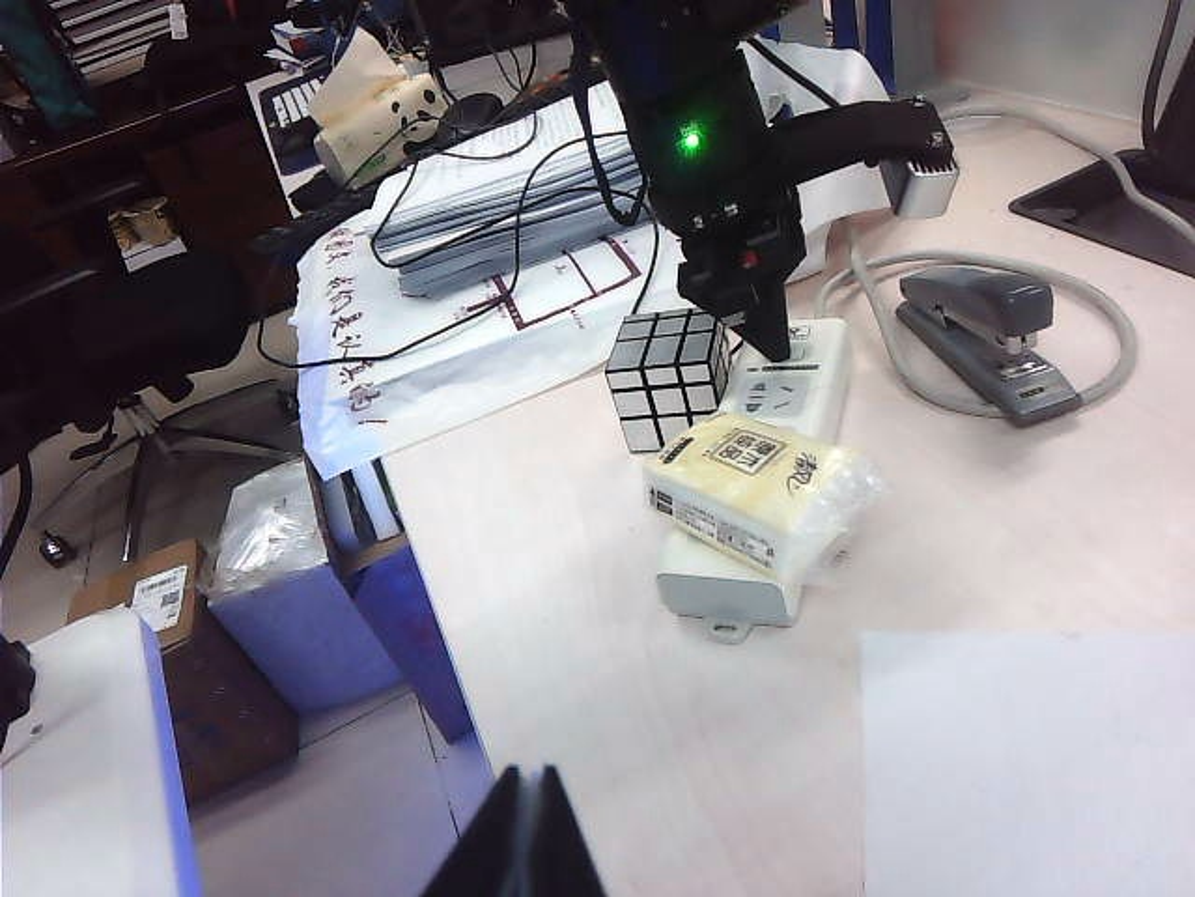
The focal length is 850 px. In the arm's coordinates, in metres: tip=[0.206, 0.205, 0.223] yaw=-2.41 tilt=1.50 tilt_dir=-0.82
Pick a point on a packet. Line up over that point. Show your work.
Packet: pixel (751, 488)
Where the gripper would land: below the image
Gap right in the image ~ 0.031 m
Gap up in the image ~ 0.209 m
Image right, in the arm's axes = (cos(yaw), sin(yaw)) = (cos(-2.41), sin(-2.41)) = (-0.744, -0.668)
Image up, in the arm's axes = (-sin(yaw), cos(yaw)) = (0.668, -0.744)
Move = gap right * image right + gap up * image up = 0.031 * (-0.744, -0.668) + 0.209 * (0.668, -0.744) = (0.117, -0.176) m
New position = tip + move = (0.206, 0.205) + (0.117, -0.176) = (0.323, 0.029) m
Length of the move = sqrt(0.117**2 + (-0.176)**2) = 0.211 m
Lined up already (within 0.02 m)? 0.211 >= 0.02, so no
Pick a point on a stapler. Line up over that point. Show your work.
Stapler: pixel (990, 335)
Where the gripper would land: below the image
Gap right in the image ~ 0.161 m
Gap up in the image ~ 0.327 m
Image right, in the arm's axes = (cos(yaw), sin(yaw)) = (cos(-2.41), sin(-2.41)) = (-0.744, -0.668)
Image up, in the arm's axes = (-sin(yaw), cos(yaw)) = (0.668, -0.744)
Move = gap right * image right + gap up * image up = 0.161 * (-0.744, -0.668) + 0.327 * (0.668, -0.744) = (0.099, -0.351) m
New position = tip + move = (0.206, 0.205) + (0.099, -0.351) = (0.305, -0.146) m
Length of the move = sqrt(0.099**2 + (-0.351)**2) = 0.365 m
Lined up already (within 0.02 m)? 0.365 >= 0.02, so no
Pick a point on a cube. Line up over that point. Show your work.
Cube: pixel (667, 378)
Where the gripper would land: below the image
Gap right in the image ~ -0.001 m
Gap up in the image ~ 0.325 m
Image right, in the arm's axes = (cos(yaw), sin(yaw)) = (cos(-2.41), sin(-2.41)) = (-0.744, -0.668)
Image up, in the arm's axes = (-sin(yaw), cos(yaw)) = (0.668, -0.744)
Move = gap right * image right + gap up * image up = -0.001 * (-0.744, -0.668) + 0.325 * (0.668, -0.744) = (0.218, -0.241) m
New position = tip + move = (0.206, 0.205) + (0.218, -0.241) = (0.424, -0.036) m
Length of the move = sqrt(0.218**2 + (-0.241)**2) = 0.325 m
Lined up already (within 0.02 m)? 0.325 >= 0.02, so no
